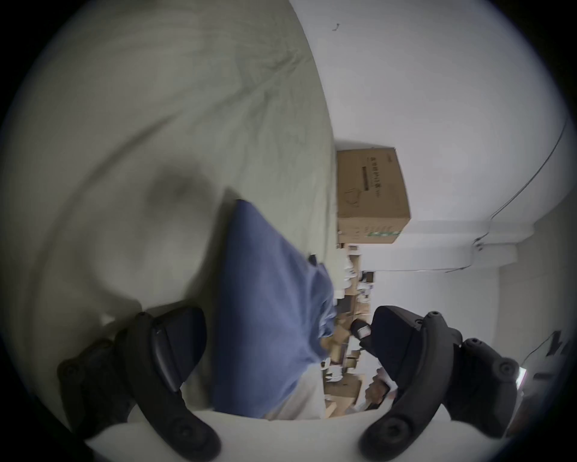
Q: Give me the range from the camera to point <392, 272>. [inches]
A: 111.8 in
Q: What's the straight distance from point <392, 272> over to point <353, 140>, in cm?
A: 272.7 cm
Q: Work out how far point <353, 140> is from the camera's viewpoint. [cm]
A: 110.6 cm
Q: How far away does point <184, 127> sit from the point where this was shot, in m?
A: 0.065 m
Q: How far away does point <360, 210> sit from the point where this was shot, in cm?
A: 102.5 cm
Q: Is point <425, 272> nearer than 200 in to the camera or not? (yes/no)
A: yes
